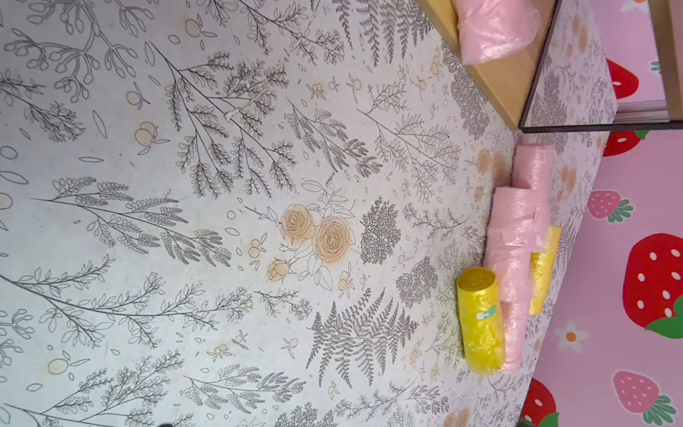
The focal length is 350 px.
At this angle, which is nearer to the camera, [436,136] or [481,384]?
[436,136]

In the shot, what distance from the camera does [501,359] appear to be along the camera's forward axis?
17.52 inches

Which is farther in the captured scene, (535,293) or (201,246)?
(535,293)

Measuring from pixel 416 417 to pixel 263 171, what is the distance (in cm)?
35.2

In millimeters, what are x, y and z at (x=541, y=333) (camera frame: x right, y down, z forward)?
(387, 219, 655)

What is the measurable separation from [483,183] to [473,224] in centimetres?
5.1

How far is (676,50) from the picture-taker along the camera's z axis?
0.276 m

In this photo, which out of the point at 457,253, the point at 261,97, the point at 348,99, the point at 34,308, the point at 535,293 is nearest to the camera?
the point at 34,308

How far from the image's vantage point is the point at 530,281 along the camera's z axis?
17.92 inches

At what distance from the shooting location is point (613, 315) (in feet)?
2.143

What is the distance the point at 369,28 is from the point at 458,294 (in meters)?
0.298

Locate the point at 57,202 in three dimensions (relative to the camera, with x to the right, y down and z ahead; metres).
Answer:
(-0.150, -0.005, 0.192)

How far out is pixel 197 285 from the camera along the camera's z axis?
9.50 inches

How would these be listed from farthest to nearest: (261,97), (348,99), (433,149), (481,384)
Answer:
1. (481,384)
2. (433,149)
3. (348,99)
4. (261,97)

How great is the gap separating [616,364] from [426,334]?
1.548 ft

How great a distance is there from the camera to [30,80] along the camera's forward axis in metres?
0.181

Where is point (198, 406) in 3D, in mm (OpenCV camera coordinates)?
(-104, 132, 251)

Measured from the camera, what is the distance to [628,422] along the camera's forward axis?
58.1 cm

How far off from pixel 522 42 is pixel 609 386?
2.045ft

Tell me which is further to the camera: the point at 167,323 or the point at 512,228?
the point at 512,228

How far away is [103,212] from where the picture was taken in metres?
0.205

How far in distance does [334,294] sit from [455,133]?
0.724ft

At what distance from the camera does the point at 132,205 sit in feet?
0.700
